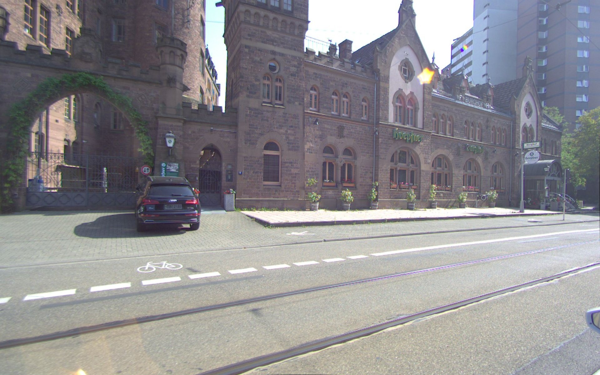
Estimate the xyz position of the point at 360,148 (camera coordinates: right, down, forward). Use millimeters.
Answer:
(3593, -2446, 19132)

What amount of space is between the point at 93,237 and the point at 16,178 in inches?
251

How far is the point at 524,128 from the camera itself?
2982 centimetres

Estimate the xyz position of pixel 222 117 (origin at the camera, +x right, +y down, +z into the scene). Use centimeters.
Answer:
(-389, -338, 1505)

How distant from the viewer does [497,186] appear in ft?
91.5

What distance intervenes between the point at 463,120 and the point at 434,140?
16.2 ft

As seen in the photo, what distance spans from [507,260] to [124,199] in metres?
14.3

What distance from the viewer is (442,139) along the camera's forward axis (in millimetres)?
23398

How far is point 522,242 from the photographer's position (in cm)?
924

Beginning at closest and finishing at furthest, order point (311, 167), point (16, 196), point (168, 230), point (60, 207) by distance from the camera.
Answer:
point (168, 230) → point (16, 196) → point (60, 207) → point (311, 167)

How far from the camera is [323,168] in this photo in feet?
59.2

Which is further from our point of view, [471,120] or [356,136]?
[471,120]

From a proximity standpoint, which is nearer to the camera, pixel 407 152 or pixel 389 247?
pixel 389 247

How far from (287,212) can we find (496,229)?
29.4 feet

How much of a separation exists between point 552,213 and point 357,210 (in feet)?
56.0

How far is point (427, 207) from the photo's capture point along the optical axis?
2040 centimetres

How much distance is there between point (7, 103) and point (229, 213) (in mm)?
9171

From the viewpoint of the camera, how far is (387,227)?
12262 millimetres

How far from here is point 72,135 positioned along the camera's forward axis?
75.7ft

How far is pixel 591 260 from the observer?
694cm

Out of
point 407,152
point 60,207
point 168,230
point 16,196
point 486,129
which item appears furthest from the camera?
point 486,129

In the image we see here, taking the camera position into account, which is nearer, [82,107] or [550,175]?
[82,107]

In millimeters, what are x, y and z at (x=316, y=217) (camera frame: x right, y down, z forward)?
(588, 1125, 12757)
